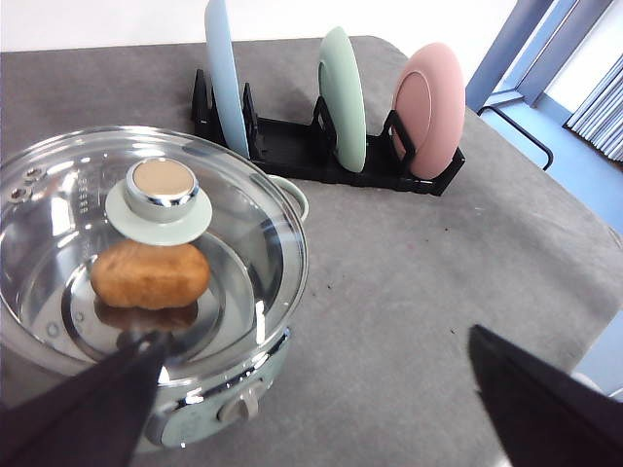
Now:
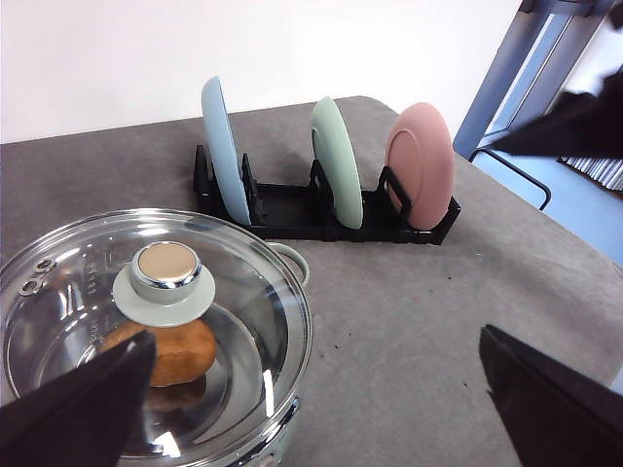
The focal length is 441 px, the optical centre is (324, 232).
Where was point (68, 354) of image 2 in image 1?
[60, 270]
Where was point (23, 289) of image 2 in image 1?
[12, 196]
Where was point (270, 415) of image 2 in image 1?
[260, 343]
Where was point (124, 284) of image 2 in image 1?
[117, 199]
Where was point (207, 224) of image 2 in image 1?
[205, 149]
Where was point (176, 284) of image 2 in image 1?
[172, 202]
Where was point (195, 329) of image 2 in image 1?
[189, 254]
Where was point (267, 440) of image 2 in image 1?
[255, 366]
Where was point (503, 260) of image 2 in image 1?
[501, 216]
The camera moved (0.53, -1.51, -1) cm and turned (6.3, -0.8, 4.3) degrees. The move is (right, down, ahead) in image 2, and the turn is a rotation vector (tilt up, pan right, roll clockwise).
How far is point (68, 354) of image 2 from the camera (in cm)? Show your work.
Same point in image 1: (60, 270)
Lens distortion: small
With the camera's turn undone = (60, 270) rotated by (-6.3, 0.8, -4.3) degrees = (69, 339)
Parallax in y = 339 − 354 = -15 px
Pixels from centre = 339 − 232 = 107 px
Depth = (focal length × move down − pixels from centre × move ahead) ÷ parallax = (441 × (-1.51) − 107 × (-1)) ÷ (-15) = (-665.91 − (-107)) ÷ (-15) = -558.91 ÷ (-15) = 37.3 cm
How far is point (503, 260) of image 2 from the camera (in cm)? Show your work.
Same point in image 1: (501, 216)
Lens distortion: small
With the camera's turn undone = (501, 216) rotated by (-6.3, 0.8, -4.3) degrees = (508, 251)
Parallax in y = 251 − 260 = -9 px, too small to triangulate
Estimated depth ≈ 77.2 cm
